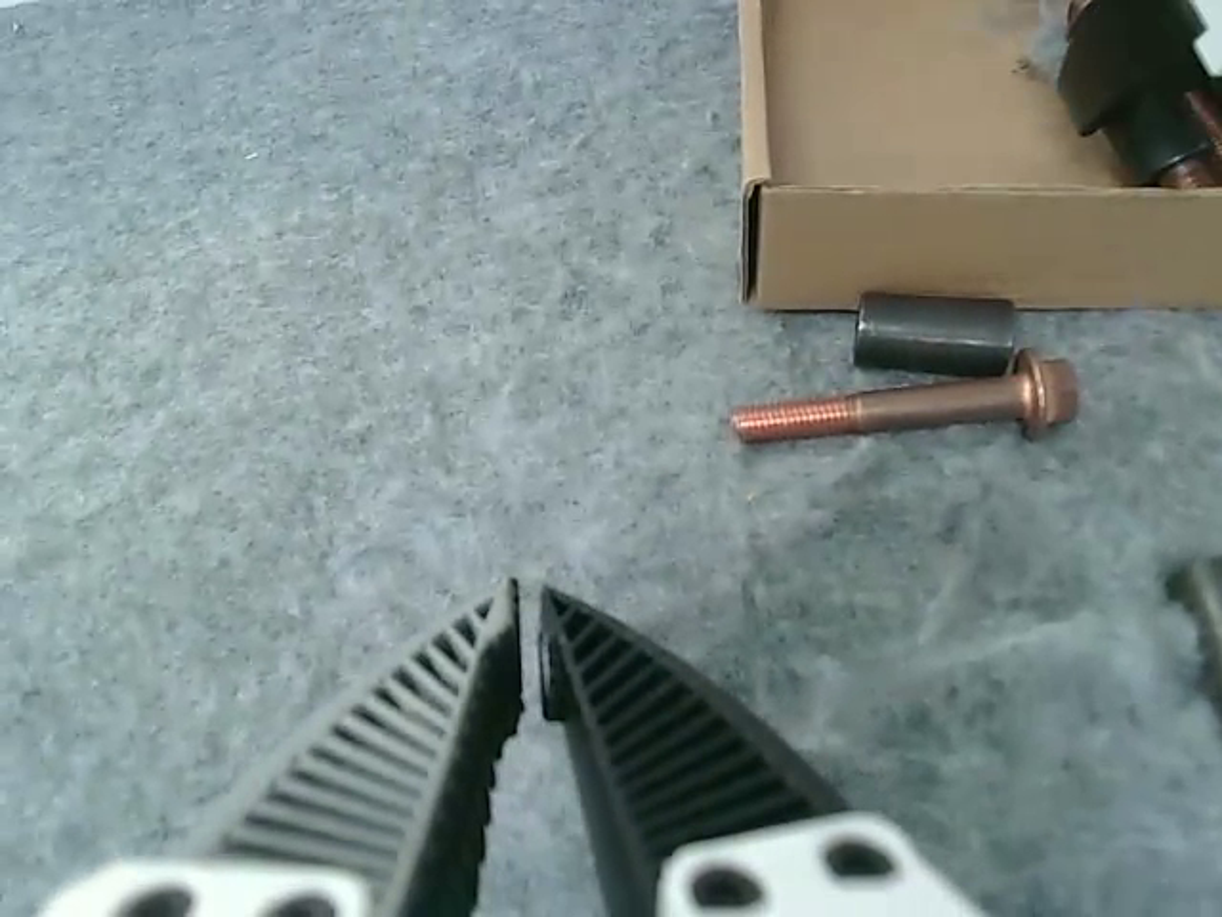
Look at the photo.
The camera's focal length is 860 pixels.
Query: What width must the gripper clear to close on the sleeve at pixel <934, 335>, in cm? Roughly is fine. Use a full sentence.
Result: The estimated width of the sleeve at pixel <934, 335> is 2 cm.
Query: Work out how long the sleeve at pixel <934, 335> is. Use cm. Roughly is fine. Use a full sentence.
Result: At full length, the sleeve at pixel <934, 335> measures close to 4 cm.
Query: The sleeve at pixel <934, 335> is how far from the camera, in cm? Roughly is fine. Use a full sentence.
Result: The sleeve at pixel <934, 335> appears at a camera distance of 20 cm.
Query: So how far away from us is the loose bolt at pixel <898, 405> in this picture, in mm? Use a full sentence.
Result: The loose bolt at pixel <898, 405> is at a depth of 201 mm.
